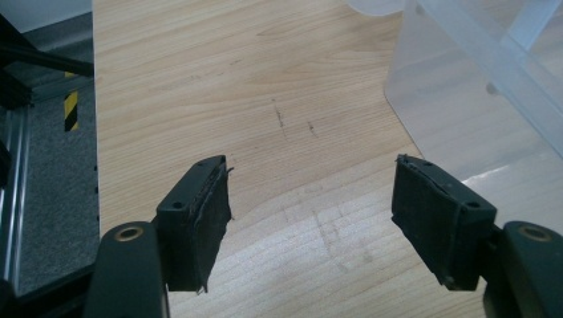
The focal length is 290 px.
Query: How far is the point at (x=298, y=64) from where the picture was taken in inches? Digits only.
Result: 10.1
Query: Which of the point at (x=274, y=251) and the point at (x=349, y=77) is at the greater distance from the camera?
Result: point at (x=349, y=77)
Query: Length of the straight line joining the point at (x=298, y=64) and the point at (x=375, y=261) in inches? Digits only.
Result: 6.8
